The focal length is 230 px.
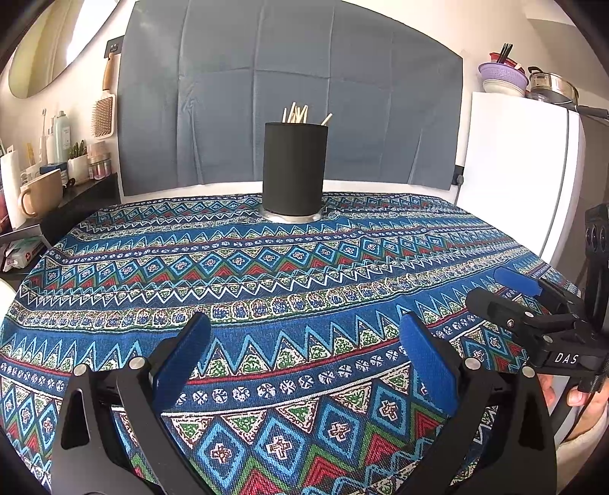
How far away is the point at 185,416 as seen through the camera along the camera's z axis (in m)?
0.106

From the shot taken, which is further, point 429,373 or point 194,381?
point 194,381

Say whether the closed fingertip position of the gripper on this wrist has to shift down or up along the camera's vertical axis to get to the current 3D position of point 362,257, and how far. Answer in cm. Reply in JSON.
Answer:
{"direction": "up", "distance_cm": 2.3}

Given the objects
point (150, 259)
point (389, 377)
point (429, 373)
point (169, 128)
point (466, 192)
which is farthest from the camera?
point (466, 192)

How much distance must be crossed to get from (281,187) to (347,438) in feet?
1.129

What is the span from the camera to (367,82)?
0.549 meters

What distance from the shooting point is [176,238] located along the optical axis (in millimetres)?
310

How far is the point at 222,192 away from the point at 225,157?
97 mm

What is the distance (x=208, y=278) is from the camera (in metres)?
0.237

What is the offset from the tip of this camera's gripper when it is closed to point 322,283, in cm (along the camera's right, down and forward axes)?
(2.0, 0.3, 11.7)

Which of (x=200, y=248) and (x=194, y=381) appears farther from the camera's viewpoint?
(x=200, y=248)

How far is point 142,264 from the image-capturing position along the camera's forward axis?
243 mm

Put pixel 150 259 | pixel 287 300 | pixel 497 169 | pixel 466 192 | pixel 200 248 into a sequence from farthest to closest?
pixel 466 192, pixel 497 169, pixel 200 248, pixel 150 259, pixel 287 300

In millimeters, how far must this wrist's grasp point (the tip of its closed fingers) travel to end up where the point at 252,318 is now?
80

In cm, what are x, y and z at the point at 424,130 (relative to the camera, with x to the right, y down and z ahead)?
(43.0, -42.1, 67.8)

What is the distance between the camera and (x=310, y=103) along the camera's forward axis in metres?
0.544

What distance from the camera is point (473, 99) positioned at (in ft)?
2.112

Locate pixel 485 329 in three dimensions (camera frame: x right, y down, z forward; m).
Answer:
(0.195, 0.087, 0.185)

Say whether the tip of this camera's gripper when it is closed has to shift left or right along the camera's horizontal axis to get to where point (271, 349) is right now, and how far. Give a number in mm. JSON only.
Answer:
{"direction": "left", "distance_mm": 25}

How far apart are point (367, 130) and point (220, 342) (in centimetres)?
68.1

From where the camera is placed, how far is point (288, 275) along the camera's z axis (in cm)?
25.7

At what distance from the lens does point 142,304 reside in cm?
18.5

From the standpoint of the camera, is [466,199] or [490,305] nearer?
[490,305]

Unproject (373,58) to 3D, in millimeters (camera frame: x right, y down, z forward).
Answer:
(210, -576, 511)

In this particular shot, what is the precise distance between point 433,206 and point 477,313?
0.521 metres

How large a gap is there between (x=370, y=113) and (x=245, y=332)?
682mm

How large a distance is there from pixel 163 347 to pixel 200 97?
602 mm
